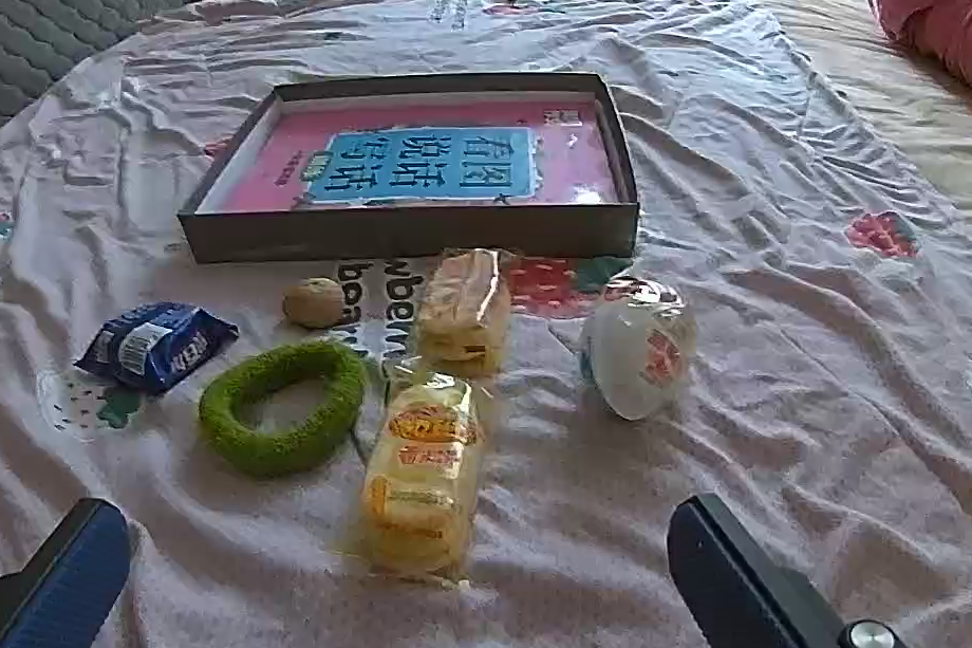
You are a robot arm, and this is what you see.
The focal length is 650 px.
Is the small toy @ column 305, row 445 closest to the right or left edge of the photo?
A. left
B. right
A
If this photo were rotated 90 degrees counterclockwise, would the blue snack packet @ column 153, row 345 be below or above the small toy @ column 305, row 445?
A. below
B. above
A
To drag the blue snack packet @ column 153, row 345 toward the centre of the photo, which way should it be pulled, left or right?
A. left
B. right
B
